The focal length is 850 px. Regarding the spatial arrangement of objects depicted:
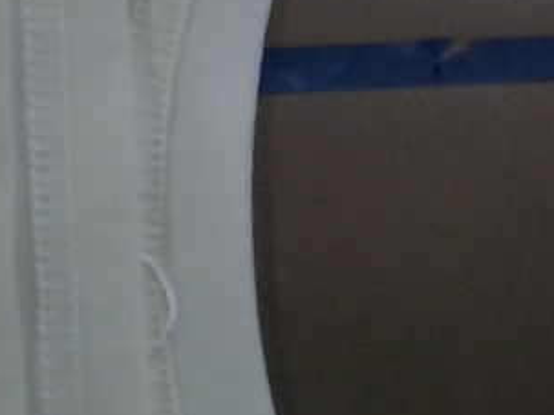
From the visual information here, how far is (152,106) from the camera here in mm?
171

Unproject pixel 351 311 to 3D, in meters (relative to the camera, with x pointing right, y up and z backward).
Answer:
(0.015, -0.020, -0.165)

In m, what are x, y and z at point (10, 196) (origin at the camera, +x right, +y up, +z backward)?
(-0.051, 0.002, -0.167)

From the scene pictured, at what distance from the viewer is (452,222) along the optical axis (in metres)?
0.167

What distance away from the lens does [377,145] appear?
0.171m

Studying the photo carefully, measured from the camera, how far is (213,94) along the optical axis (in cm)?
17.2

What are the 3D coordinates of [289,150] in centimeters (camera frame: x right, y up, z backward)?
(0.3, 1.1, -17.1)

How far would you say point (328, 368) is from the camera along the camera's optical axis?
0.536 feet

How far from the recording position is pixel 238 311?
6.49 inches

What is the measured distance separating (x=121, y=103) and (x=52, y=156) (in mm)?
17

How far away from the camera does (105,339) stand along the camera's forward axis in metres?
0.161

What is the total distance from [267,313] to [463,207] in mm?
44

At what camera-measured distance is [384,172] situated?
0.170 m

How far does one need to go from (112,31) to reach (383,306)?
0.251 ft

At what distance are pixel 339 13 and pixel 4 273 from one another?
0.277 ft

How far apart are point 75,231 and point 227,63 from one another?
1.77 inches

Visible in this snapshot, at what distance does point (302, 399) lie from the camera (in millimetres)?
163

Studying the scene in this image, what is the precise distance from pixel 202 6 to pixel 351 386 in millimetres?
83
